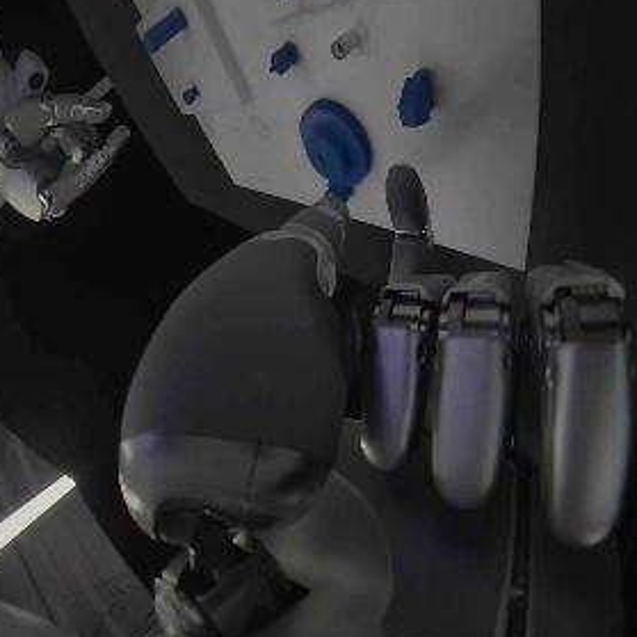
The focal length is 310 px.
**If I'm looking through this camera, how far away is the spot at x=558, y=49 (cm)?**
9

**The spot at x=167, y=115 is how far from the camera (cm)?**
49

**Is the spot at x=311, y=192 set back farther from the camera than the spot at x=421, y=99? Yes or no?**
Yes

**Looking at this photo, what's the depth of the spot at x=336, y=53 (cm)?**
15

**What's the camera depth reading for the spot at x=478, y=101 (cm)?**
13

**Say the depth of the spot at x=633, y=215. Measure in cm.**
11

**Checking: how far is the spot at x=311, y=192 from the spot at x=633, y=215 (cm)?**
29

